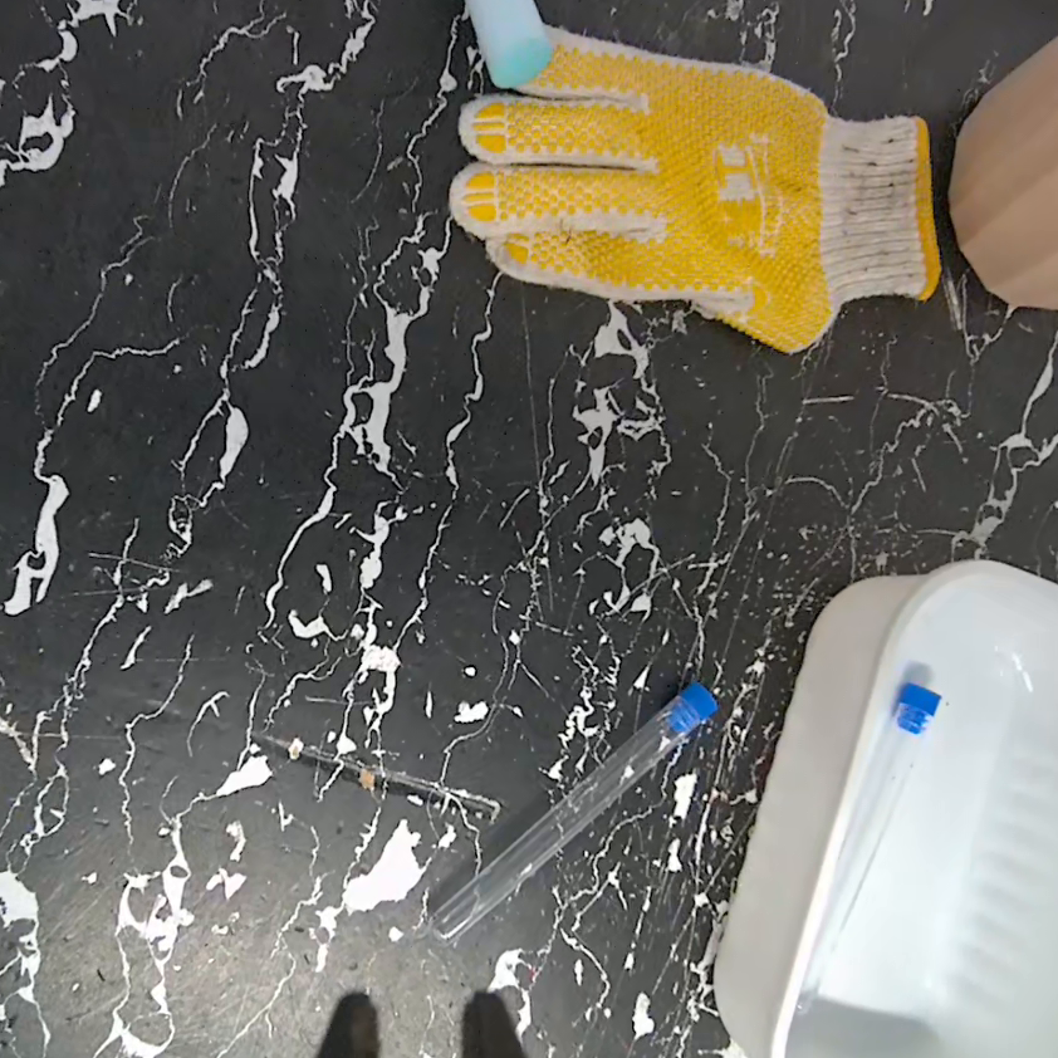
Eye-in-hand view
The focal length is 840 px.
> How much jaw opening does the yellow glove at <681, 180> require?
About 10.4 centimeters.
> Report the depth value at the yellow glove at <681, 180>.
It's roughly 36.2 centimeters from the lens.
